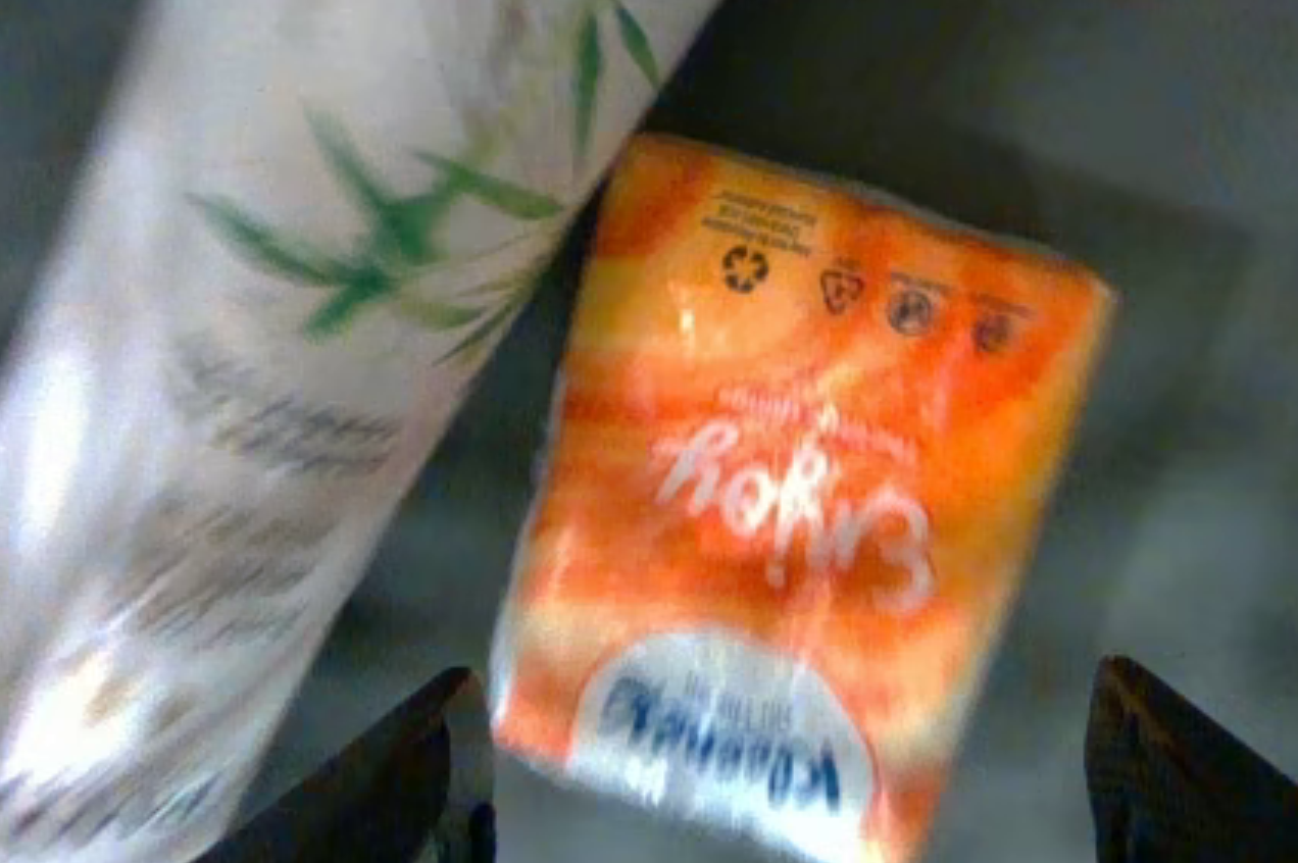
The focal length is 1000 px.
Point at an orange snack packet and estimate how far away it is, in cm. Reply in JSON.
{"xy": [831, 362], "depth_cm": 10.6}
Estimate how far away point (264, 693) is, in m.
0.112
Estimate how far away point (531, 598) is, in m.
0.113
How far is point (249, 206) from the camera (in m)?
0.088
